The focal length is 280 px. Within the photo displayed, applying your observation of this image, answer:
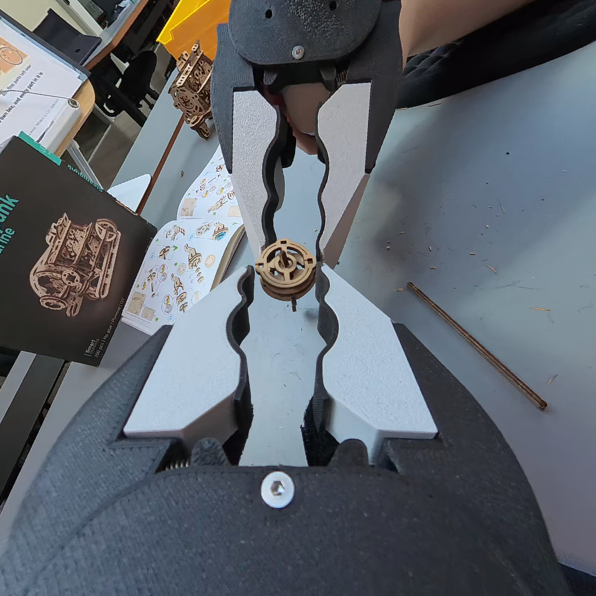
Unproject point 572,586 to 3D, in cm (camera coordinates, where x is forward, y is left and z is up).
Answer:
(11.4, -10.4, -10.9)

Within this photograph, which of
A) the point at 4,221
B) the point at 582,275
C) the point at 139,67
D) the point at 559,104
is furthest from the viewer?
the point at 139,67

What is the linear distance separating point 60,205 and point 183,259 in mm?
138

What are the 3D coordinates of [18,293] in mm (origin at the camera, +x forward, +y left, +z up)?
(265, 274, 5)

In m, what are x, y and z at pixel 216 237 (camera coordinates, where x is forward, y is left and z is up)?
(0.309, 0.092, 0.067)

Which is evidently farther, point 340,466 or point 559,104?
point 559,104

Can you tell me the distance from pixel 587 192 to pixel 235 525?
0.815ft

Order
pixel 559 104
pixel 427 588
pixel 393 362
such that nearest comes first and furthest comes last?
pixel 427 588 → pixel 393 362 → pixel 559 104

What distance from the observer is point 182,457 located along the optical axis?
65mm

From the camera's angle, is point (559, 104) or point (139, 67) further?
point (139, 67)

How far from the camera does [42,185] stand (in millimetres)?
278

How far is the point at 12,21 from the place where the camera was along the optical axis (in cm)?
35.1

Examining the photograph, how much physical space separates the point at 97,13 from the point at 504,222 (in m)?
6.342

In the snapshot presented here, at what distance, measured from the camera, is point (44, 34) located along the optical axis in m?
2.043

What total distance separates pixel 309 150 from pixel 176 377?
0.180 metres

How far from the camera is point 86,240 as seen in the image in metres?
0.314

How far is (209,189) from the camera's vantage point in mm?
369

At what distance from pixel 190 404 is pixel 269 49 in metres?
0.162

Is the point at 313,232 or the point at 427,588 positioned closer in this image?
the point at 427,588

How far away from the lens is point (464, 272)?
0.191 m

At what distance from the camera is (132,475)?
0.181 ft

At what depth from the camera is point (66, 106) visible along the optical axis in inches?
14.27

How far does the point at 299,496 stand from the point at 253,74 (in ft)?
0.584
